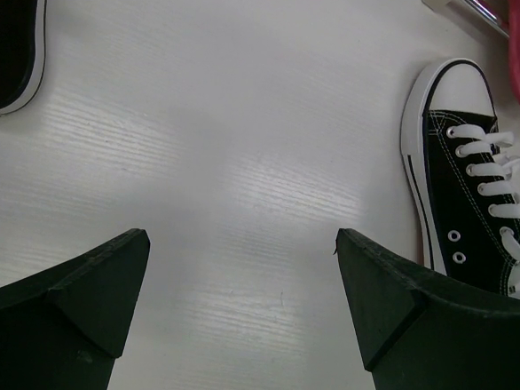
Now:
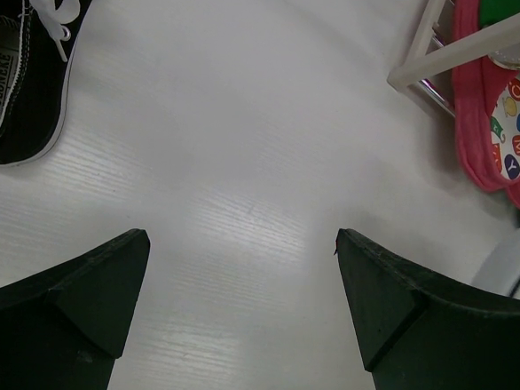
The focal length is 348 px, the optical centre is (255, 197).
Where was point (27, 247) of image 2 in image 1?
[21, 203]
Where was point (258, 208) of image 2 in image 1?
[269, 156]
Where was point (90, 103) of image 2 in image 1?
[74, 46]
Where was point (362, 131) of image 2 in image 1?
[391, 64]
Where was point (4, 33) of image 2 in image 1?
out of view
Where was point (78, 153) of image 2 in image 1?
[65, 102]
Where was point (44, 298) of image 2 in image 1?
on the gripper
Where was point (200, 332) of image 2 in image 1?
[210, 291]
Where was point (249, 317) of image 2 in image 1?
[264, 275]
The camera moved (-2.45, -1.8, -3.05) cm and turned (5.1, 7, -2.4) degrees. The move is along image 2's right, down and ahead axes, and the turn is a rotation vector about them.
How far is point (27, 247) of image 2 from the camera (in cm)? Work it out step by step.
Same point in image 1: (21, 203)
Lens distortion: small
Corrected for the turn = (21, 203) rotated by (-5.1, -7, 2.4) degrees = (-49, 224)
Disparity in x = -49 - 27 = -76 px
Pixels from centre = -49 - 255 = -304 px
Depth = (focal length * move right - pixels from centre * move ahead) / disparity = (348 * (-2.45) - (-304) * (-3.05)) / (-76) = (-852.6 - 927.2) / (-76) = -1779.8 / (-76) = 23.4 cm
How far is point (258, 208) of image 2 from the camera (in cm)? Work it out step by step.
Same point in image 1: (269, 156)
Lens distortion: small
Corrected for the turn = (269, 156) rotated by (-5.1, -7, 2.4) degrees = (227, 187)
Disparity in x = 227 - 258 = -31 px
Pixels from centre = 227 - 255 = -28 px
Depth = (focal length * move right - pixels from centre * move ahead) / disparity = (348 * (-2.45) - (-28) * (-3.05)) / (-31) = (-852.6 - 85.4) / (-31) = -938 / (-31) = 30.3 cm
